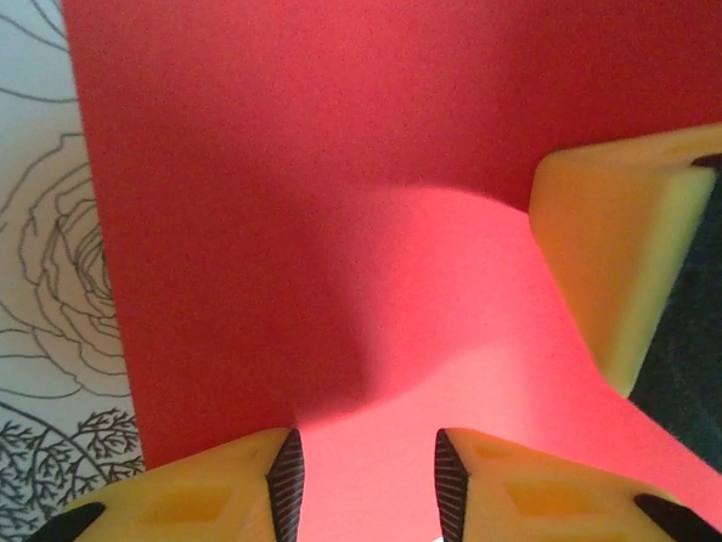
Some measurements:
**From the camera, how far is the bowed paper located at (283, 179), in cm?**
I'd estimate 7.5 cm.

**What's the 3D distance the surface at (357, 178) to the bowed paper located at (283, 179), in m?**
About 0.013 m.

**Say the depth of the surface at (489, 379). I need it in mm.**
About 112 mm from the camera.

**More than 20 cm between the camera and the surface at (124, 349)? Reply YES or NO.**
NO.

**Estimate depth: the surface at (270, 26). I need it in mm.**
Depth: 66 mm.

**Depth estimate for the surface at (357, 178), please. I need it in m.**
0.080 m from the camera.

